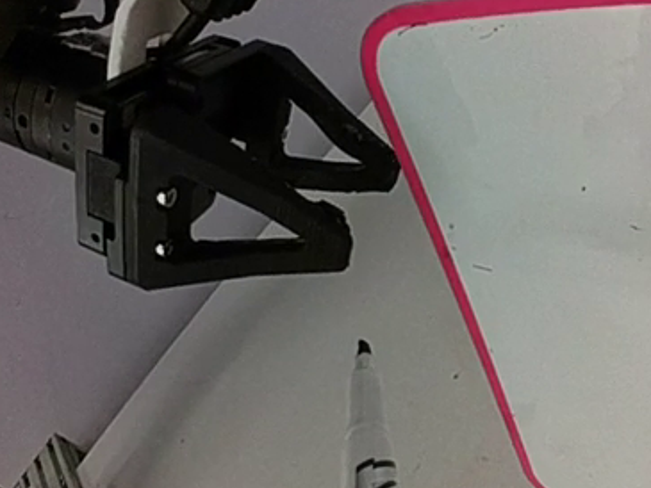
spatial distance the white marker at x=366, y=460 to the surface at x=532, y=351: 14.3 cm
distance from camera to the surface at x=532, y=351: 22.8 cm
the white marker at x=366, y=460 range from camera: 10.4 cm
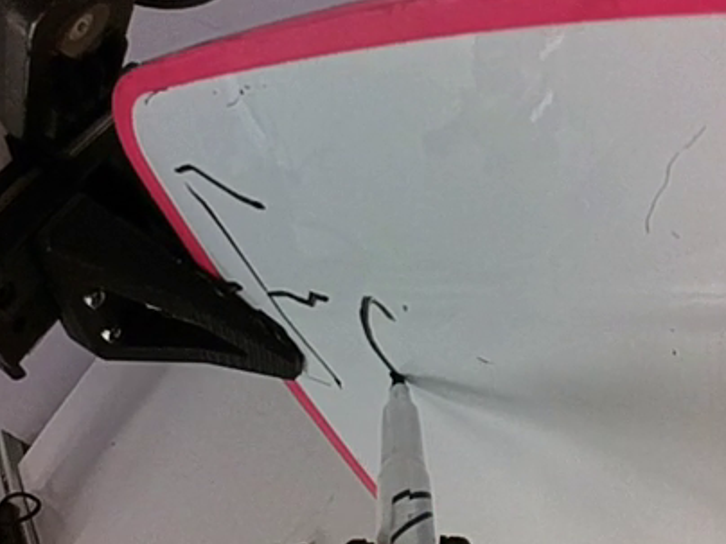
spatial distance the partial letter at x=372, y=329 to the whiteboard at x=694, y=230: 8.1 cm
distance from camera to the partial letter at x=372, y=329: 13.9 cm
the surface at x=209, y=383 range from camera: 50.9 cm
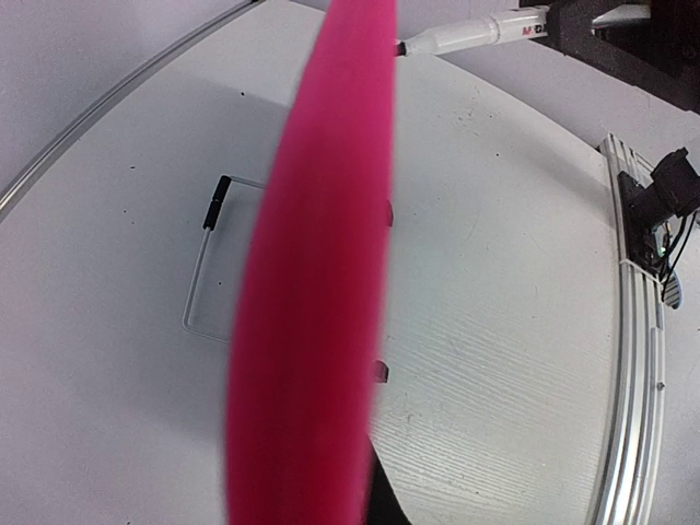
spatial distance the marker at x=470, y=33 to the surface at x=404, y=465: 29.7 cm
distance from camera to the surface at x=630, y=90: 47.6 cm
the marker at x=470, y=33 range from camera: 8.6 cm
